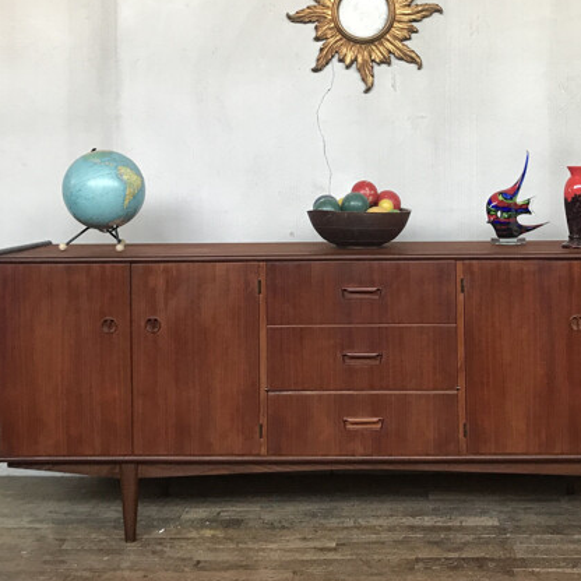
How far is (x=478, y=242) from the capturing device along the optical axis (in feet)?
10.9

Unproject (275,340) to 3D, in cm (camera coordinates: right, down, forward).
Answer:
(-5, 16, 303)

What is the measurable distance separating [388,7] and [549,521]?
6.83 feet

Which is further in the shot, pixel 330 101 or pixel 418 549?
pixel 330 101

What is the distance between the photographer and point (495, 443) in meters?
2.98

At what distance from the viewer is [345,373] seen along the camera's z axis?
9.89ft

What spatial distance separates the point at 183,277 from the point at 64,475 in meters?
1.31

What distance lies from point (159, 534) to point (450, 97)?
6.57 feet

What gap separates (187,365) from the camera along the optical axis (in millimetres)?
3070

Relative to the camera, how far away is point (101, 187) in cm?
316

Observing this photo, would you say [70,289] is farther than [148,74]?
No

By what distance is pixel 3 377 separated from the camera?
3137mm

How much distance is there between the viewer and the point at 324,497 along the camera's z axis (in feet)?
11.5

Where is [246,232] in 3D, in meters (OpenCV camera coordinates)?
(-0.18, -0.24, 3.72)

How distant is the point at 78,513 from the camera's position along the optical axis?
11.4 ft

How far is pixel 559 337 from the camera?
292cm

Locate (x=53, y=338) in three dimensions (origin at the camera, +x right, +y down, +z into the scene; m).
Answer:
(-0.79, 0.16, 3.10)

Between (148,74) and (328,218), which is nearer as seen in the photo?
(328,218)

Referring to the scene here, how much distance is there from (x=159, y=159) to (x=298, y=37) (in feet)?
2.54

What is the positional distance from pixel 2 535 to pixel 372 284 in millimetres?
1567

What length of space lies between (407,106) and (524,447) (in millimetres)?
1455
